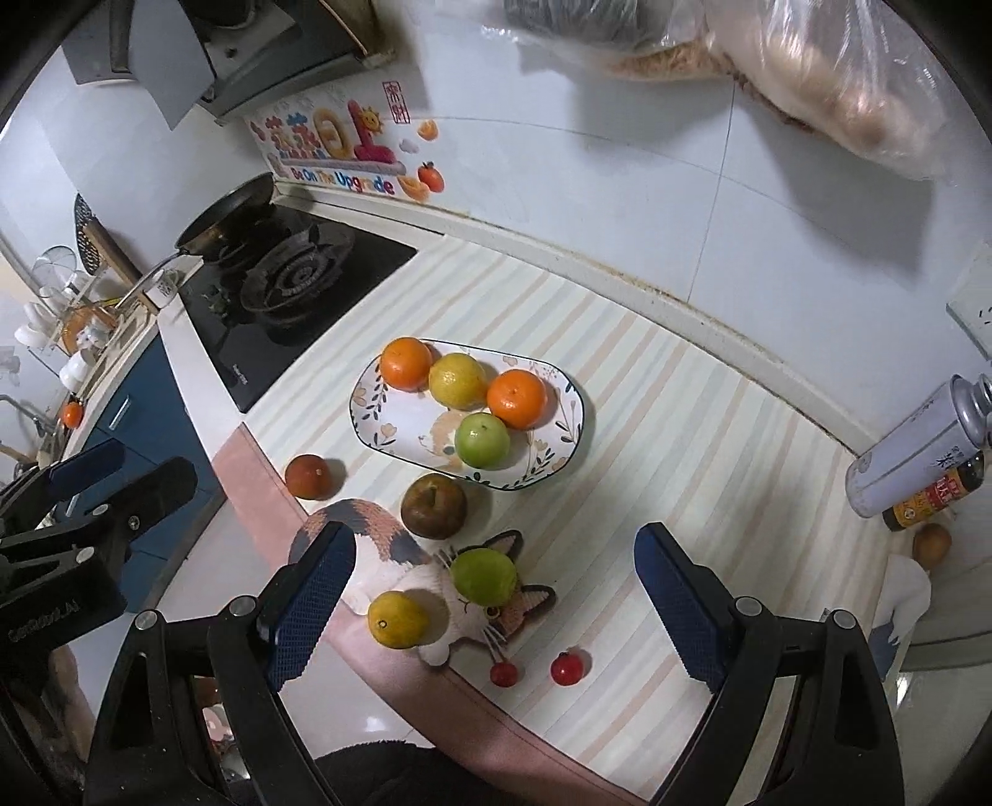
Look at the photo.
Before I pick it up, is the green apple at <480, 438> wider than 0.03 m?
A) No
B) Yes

B

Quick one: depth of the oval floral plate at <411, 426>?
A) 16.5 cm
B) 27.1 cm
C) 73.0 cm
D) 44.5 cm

D

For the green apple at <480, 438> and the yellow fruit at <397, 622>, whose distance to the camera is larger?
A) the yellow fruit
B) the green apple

B

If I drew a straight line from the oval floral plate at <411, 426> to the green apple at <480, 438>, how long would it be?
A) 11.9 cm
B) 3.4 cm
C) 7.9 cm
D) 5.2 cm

A

